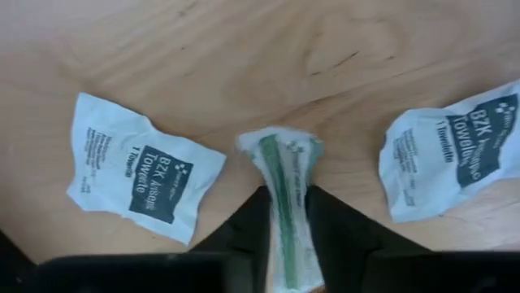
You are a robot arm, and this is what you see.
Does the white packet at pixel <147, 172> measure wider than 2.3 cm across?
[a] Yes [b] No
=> [a] Yes
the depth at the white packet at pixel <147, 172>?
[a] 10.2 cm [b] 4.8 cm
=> [a] 10.2 cm
